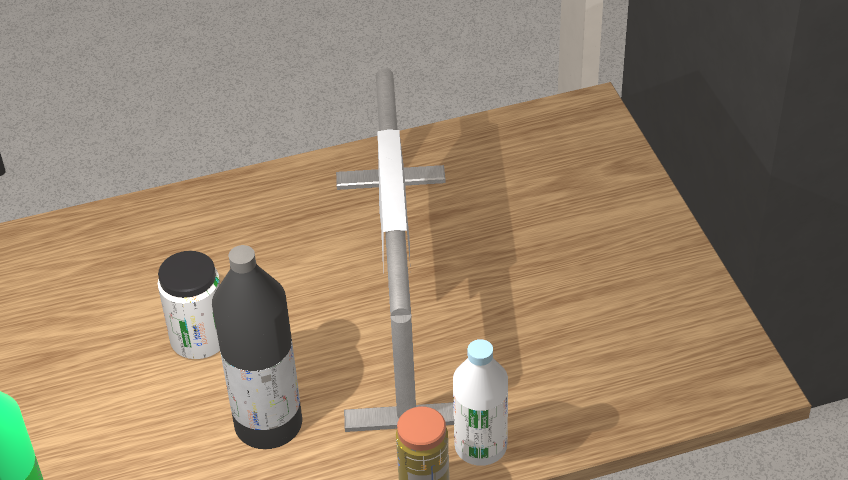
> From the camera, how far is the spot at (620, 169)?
About 2.38 metres from the camera.
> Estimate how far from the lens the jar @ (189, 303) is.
Roughly 2.06 metres from the viewpoint.
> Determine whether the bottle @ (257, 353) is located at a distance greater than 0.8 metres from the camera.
Yes
